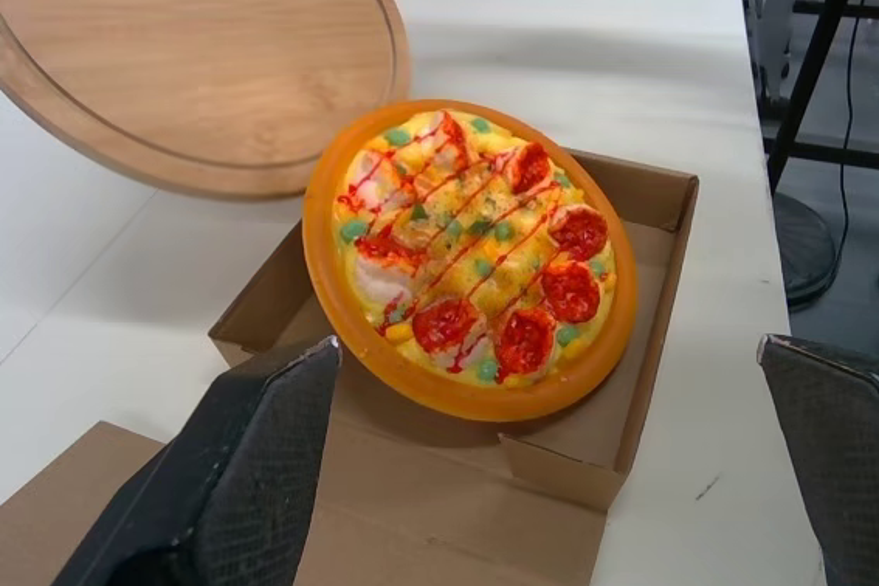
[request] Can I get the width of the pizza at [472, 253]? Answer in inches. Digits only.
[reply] 6.3
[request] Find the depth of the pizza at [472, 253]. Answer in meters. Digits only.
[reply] 0.274
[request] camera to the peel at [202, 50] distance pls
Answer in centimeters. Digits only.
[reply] 28.4
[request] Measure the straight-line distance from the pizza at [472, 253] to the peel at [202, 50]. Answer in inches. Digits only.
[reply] 6.3
